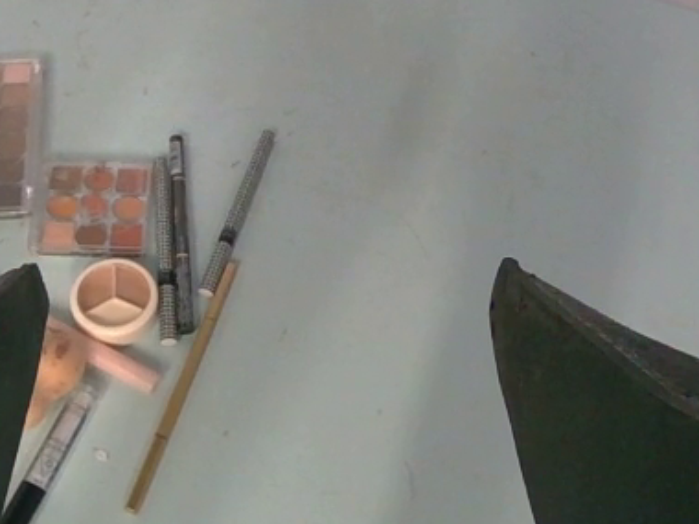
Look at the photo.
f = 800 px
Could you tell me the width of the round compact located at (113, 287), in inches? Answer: 1.9
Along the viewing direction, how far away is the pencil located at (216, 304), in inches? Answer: 18.3
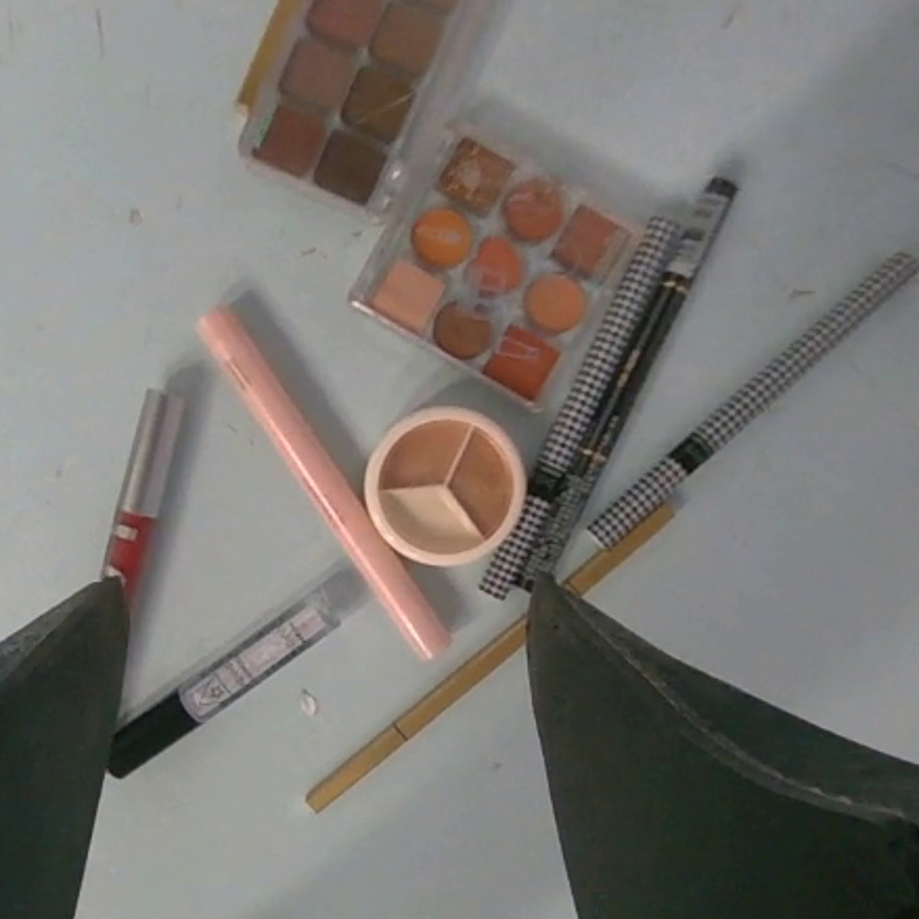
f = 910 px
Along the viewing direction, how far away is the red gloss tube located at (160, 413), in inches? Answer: 11.2
